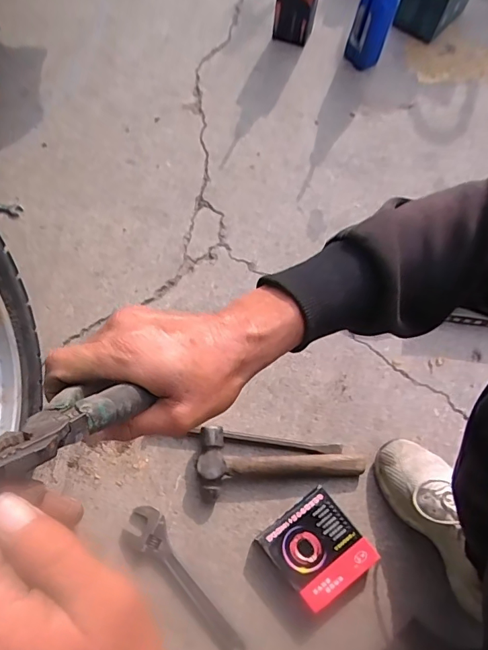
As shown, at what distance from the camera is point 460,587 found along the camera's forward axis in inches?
23.38

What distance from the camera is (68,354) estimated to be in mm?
248

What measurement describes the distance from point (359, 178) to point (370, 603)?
29.29 inches

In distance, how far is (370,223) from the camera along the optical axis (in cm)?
32.9

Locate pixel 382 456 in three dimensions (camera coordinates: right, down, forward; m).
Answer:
(0.203, 0.203, 0.663)

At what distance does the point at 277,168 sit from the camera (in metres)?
0.953

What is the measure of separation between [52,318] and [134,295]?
14.6 centimetres

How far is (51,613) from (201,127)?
0.979 metres

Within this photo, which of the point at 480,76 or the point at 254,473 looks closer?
the point at 254,473

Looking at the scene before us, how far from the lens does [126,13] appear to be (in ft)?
3.908

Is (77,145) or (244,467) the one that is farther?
(77,145)

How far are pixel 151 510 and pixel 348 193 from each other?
677 mm

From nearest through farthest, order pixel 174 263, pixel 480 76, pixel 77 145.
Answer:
pixel 174 263
pixel 77 145
pixel 480 76

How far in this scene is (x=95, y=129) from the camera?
3.185ft

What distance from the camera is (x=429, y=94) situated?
107.6cm

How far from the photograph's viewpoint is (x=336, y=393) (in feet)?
2.431

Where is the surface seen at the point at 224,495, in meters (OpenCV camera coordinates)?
(-0.030, 0.263, 0.636)

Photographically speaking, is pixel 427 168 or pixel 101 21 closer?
pixel 427 168

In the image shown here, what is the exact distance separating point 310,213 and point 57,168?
19.89 inches

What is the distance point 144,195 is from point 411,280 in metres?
0.669

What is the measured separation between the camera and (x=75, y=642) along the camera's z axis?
13.4 cm

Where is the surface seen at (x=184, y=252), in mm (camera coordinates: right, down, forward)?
(-115, -122, 836)

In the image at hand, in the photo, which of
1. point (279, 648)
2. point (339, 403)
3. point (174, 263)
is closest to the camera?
point (279, 648)
